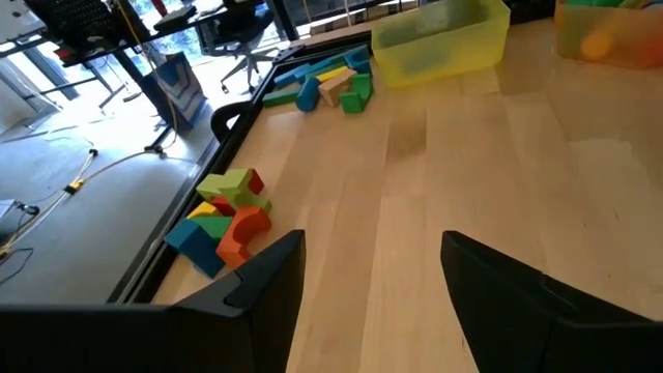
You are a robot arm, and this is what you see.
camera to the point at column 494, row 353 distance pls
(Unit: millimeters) 75 millimetres.
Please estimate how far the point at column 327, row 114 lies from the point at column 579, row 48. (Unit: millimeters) 337 millimetres.
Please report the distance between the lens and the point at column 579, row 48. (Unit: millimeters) 411 millimetres.
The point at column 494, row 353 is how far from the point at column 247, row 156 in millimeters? 471 millimetres.
